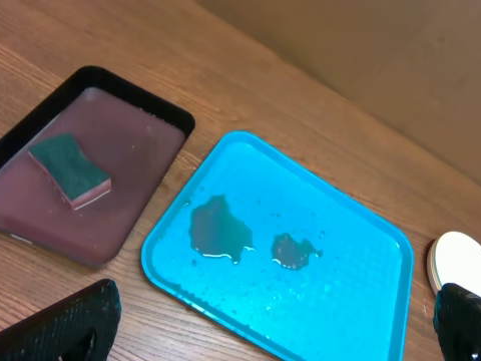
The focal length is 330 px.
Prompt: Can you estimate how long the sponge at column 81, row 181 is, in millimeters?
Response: 99

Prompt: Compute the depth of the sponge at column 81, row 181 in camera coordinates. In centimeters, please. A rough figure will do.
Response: 41

